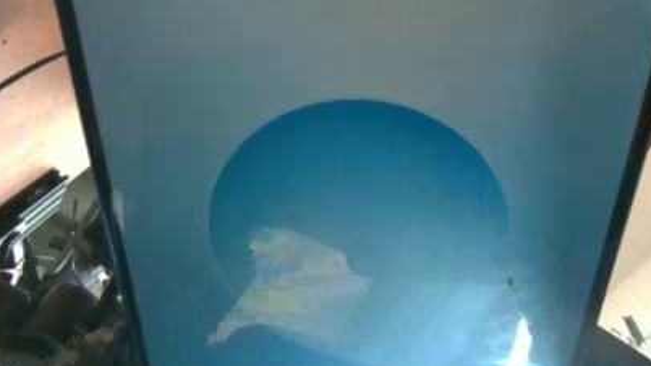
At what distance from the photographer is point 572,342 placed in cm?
8.4

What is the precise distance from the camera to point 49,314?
54.0cm

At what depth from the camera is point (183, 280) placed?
0.083m

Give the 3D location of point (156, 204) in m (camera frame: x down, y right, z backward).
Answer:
(0.003, -0.024, -0.078)

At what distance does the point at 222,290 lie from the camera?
0.274ft

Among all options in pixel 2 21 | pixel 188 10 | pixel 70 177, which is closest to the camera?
pixel 188 10

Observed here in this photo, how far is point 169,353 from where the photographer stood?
0.089 m

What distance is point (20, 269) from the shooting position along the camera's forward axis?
64.6cm

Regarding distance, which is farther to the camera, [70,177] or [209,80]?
[70,177]

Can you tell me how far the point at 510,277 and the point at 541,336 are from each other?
13mm

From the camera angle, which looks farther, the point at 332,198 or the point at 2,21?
the point at 2,21

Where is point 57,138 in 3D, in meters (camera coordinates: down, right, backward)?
(-0.054, -0.320, -0.658)

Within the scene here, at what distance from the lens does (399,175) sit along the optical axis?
2.94 inches

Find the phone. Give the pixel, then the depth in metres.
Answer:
(373, 193), 0.076 metres

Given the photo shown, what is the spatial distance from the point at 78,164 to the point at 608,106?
2.669ft

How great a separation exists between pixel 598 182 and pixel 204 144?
55 millimetres

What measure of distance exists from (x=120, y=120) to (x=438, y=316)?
0.184 ft

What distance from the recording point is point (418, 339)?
0.087m
